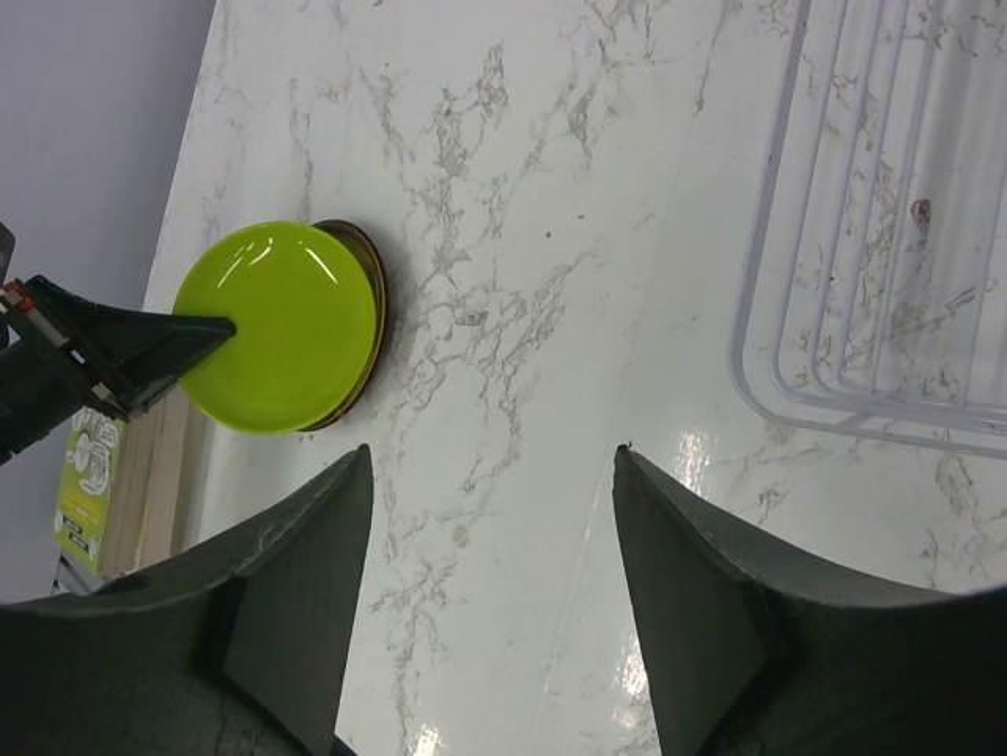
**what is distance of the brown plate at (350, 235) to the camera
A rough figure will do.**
~44 centimeters.

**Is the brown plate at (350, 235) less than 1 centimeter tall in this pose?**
No.

